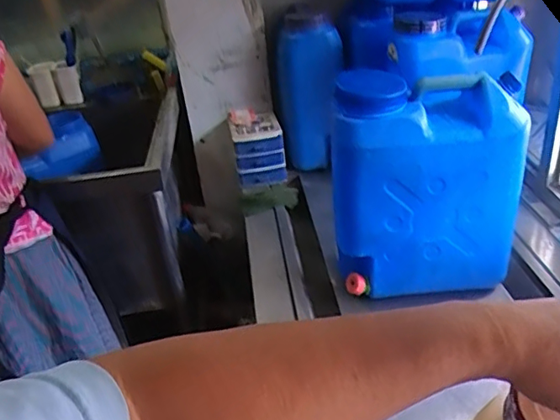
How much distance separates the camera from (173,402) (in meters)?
0.28

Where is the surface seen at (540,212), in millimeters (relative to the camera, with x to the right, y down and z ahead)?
(662, 7, 1388)

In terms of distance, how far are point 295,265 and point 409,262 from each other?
266 millimetres

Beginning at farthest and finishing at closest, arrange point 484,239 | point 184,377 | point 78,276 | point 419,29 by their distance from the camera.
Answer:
point 419,29
point 78,276
point 484,239
point 184,377

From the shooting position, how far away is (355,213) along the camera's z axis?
1006mm

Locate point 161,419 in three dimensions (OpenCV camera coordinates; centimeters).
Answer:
(-6.0, 10.6, 27.5)

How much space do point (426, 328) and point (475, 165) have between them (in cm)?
68.1

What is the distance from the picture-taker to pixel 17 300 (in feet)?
3.33

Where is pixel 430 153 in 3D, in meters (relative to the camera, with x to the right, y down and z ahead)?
(0.250, -0.095, 0.910)

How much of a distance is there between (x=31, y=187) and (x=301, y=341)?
0.92 meters

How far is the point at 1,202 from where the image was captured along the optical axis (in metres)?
0.96

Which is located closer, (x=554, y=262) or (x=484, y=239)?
(x=484, y=239)

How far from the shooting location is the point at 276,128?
1588 mm

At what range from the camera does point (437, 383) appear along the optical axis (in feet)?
1.03

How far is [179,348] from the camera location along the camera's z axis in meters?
0.30

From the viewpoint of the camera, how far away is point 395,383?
304 millimetres

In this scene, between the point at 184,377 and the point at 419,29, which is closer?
the point at 184,377

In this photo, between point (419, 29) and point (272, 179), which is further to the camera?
point (272, 179)

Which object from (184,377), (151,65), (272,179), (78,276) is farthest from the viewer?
(151,65)

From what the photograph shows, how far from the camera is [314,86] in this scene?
5.113ft

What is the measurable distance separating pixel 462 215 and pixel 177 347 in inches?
31.25

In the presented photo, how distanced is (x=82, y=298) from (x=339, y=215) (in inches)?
22.97

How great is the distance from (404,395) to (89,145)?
145.1 centimetres
